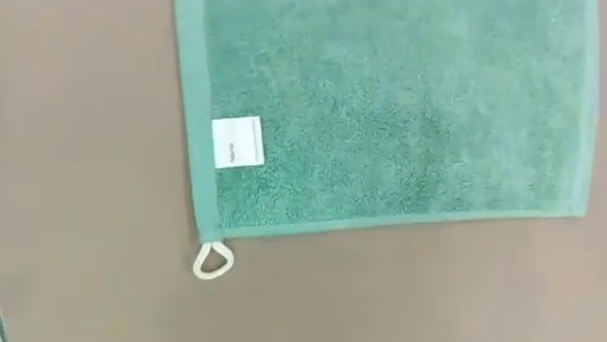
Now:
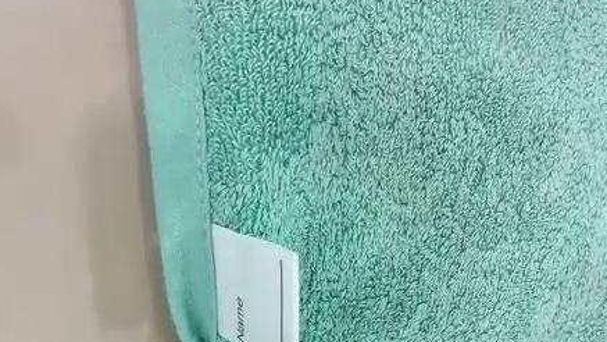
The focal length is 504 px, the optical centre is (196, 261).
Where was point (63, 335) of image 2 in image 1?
[142, 190]
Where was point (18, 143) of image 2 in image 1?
[128, 102]
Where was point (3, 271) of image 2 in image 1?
[116, 159]
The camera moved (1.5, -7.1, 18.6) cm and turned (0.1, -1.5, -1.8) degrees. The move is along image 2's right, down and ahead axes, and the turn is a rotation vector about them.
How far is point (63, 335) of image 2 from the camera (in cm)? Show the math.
Match in image 1: (142, 190)
Lens distortion: small
With the camera's turn undone = (142, 190) rotated by (-0.1, 1.5, 1.8) degrees = (158, 190)
Parallax in y = 190 − 335 = -145 px
Pixels from centre = 190 − 261 = -71 px
Depth = (focal length × move down − pixels from centre × move ahead) ÷ parallax = (504 × (-7.1) − (-71) × 18.6) ÷ (-145) = (-3578.4 − (-1320.6)) ÷ (-145) = -2257.8 ÷ (-145) = 15.6 cm
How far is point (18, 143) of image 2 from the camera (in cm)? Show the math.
Match in image 1: (128, 102)
Lens distortion: too large to triangulate
Depth by eye ≈ 12.8 cm
